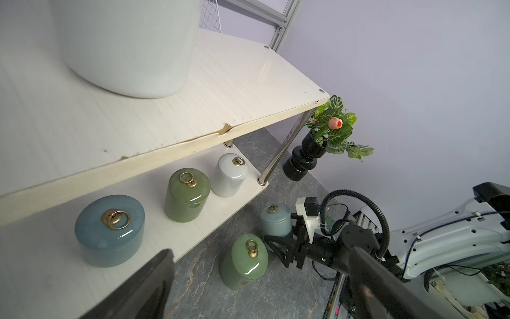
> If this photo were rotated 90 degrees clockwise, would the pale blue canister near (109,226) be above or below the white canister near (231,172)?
above
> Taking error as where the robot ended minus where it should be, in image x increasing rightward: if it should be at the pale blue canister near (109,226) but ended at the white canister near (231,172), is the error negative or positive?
positive
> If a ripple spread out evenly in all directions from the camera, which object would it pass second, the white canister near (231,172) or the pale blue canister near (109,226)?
the white canister
